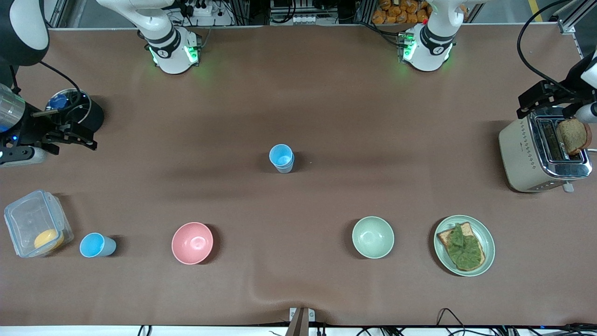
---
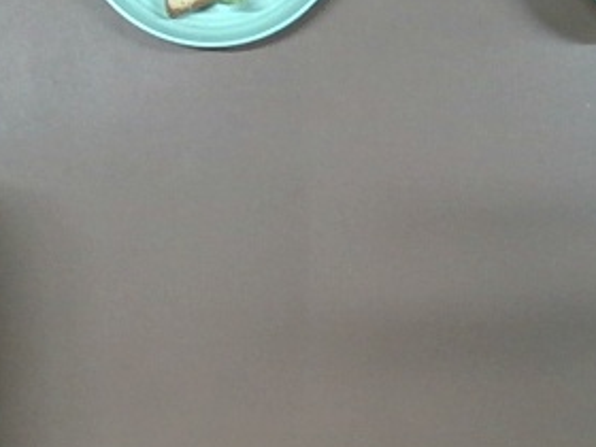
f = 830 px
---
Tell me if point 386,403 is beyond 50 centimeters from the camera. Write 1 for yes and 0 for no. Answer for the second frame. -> 1
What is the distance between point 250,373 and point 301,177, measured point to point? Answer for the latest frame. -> 15.6 centimeters
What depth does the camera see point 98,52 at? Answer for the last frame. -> 60.1 centimeters
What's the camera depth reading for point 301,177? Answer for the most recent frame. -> 61.9 centimeters
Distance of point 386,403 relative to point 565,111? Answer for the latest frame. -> 25.6 centimeters
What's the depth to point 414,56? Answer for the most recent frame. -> 61.0 centimeters
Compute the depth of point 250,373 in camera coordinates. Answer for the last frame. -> 63.7 centimeters
